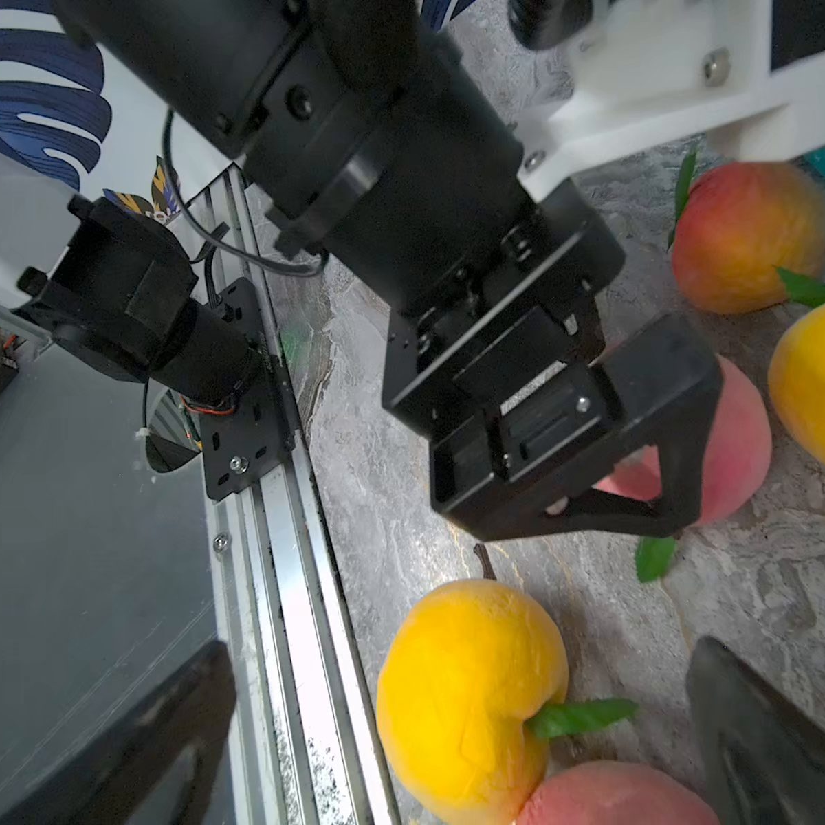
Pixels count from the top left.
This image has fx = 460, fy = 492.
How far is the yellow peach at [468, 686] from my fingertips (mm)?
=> roughly 79 millimeters
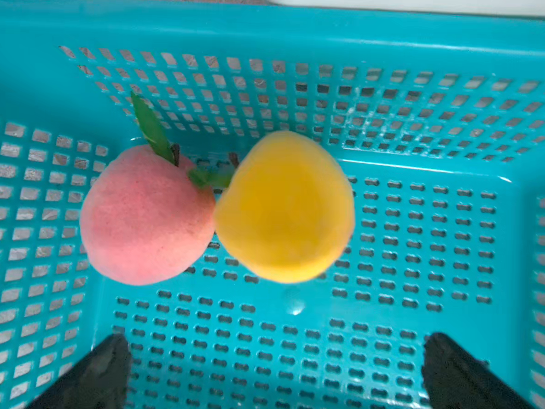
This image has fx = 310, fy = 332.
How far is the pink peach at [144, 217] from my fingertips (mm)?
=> roughly 96 millimeters
